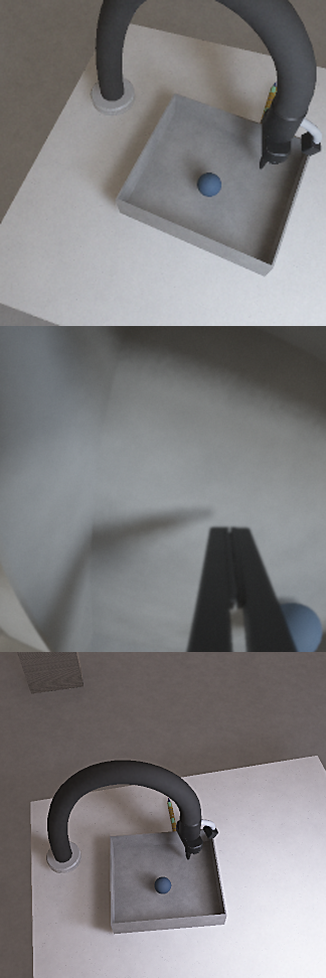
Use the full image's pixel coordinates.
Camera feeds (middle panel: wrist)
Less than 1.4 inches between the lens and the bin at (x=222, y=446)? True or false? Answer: False
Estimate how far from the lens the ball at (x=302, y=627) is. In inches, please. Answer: Roughly 4.1 inches from the viewpoint.
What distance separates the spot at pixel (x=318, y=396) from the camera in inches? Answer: Its depth is about 2.6 inches.
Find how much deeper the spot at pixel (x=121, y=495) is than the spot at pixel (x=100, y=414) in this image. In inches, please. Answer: Estimated 1.0 inches.
